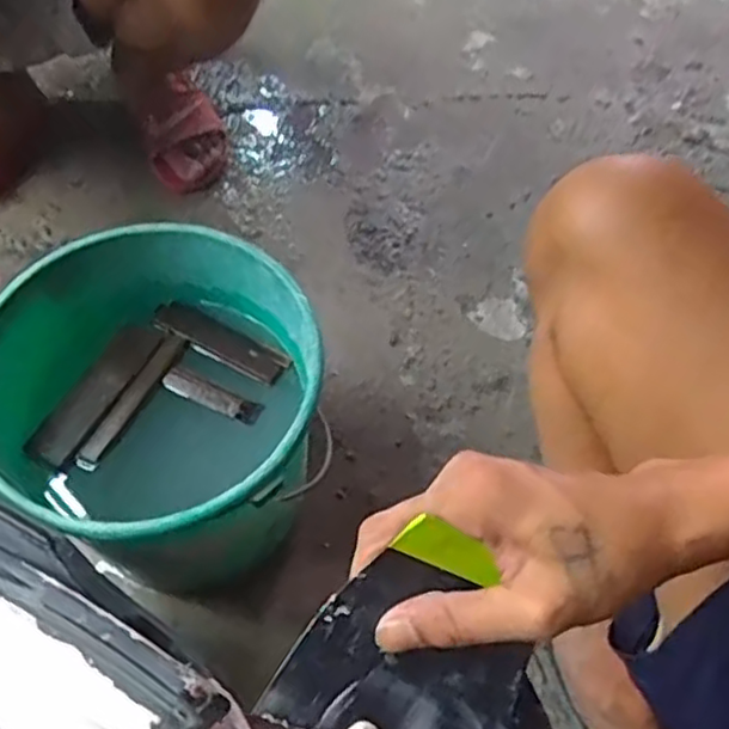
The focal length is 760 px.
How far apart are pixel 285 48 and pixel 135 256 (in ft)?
2.238

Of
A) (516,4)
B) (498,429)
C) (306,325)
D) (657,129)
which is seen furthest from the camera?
(516,4)

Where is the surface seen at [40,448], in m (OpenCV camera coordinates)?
(-0.283, 0.073, 0.665)

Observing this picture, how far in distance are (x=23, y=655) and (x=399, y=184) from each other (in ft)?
2.490

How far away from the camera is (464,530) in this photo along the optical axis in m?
0.298

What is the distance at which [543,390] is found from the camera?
48.8cm

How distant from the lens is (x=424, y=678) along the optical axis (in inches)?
12.54

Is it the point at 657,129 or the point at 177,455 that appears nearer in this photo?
the point at 177,455

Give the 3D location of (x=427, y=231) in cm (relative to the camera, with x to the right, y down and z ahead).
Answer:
(8.2, -17.5, 100.3)

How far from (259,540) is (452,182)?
23.20 inches

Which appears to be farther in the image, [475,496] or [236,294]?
[236,294]

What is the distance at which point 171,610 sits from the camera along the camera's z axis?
72.9 centimetres

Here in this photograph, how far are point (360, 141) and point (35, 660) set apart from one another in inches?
32.66

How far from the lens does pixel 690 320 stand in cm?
40.4

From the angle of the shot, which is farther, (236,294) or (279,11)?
(279,11)

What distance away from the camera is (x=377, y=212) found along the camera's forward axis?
102.7 centimetres

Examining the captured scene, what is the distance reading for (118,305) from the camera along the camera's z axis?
28.43 inches

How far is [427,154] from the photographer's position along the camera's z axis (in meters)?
1.091

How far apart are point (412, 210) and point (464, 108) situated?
0.789ft

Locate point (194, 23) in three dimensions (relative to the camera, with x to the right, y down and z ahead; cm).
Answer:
(-17.2, -34.5, 77.1)

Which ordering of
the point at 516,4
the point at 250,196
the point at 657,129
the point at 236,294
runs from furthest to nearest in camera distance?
the point at 516,4, the point at 657,129, the point at 250,196, the point at 236,294

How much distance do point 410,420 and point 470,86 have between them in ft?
1.956

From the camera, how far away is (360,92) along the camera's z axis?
115.9 centimetres
